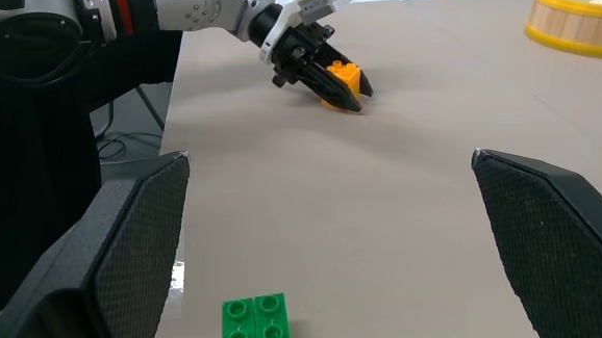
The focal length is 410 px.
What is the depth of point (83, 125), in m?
0.84
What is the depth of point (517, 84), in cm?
45.6
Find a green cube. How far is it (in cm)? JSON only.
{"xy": [239, 329], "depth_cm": 18.3}
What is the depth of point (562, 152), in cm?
34.2
